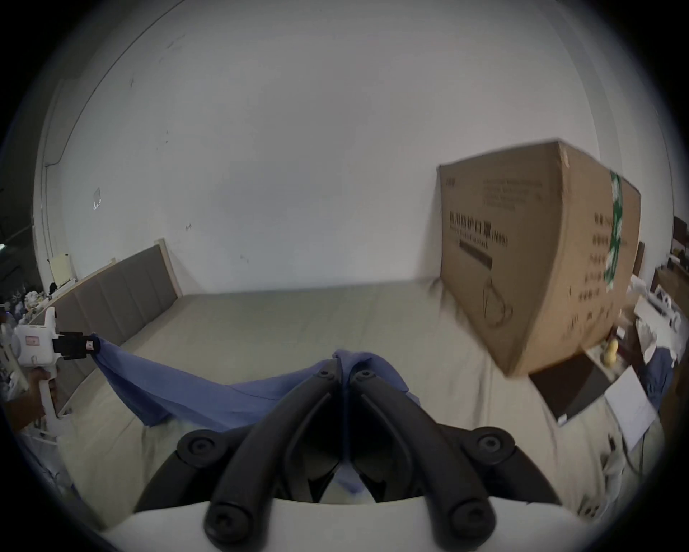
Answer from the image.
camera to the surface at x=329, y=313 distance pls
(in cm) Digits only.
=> 65.6
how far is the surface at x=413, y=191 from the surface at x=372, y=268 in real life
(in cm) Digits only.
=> 33.9
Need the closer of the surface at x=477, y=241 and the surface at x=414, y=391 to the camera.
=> surface at x=414, y=391
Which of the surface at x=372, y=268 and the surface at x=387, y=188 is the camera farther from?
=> surface at x=372, y=268
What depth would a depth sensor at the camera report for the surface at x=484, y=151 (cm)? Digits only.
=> 57.5
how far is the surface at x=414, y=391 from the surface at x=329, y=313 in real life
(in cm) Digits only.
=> 37.8
